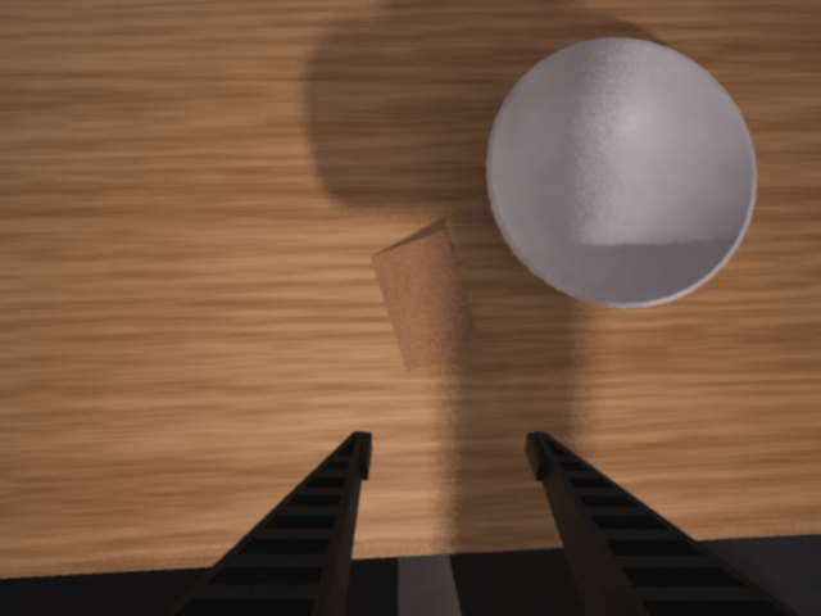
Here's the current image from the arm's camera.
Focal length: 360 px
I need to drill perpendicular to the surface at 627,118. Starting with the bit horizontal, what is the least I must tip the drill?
Roughly 46°.

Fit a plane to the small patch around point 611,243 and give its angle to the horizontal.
Roughly 9°.

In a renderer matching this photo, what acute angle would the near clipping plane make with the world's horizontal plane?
Roughly 3°.

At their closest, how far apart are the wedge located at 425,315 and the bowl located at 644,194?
Roughly 0.037 metres.

